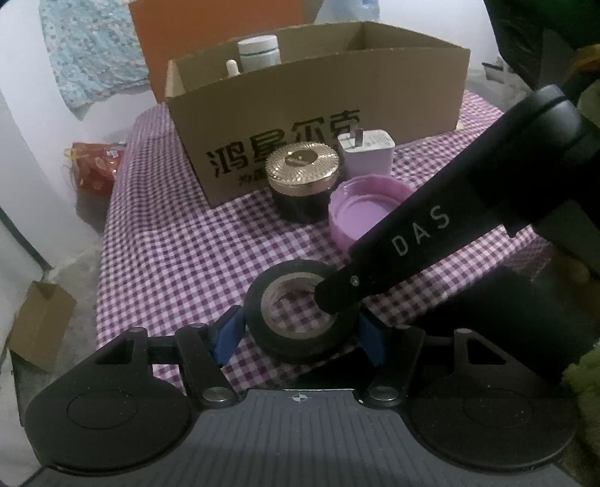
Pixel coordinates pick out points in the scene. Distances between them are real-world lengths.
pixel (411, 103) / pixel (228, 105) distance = 0.175m
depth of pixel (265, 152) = 0.224m
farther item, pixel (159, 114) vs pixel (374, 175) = pixel (159, 114)
